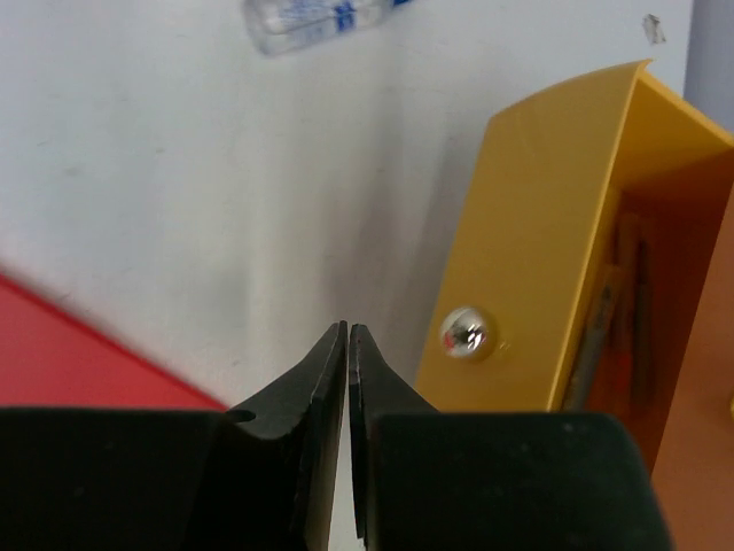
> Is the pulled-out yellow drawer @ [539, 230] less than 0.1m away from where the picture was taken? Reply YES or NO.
NO.
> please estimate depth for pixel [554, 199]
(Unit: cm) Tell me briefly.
The depth of pixel [554, 199] is 16.8cm.
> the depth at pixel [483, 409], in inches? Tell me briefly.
Measured from the camera, pixel [483, 409] is 6.8in away.
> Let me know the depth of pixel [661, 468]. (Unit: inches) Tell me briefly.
Looking through the camera, pixel [661, 468] is about 6.8in away.
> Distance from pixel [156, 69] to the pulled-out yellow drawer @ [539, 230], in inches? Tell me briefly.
The segment joining the pulled-out yellow drawer @ [539, 230] and pixel [156, 69] has a length of 8.7in.
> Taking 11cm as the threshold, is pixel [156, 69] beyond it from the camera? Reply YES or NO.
YES.
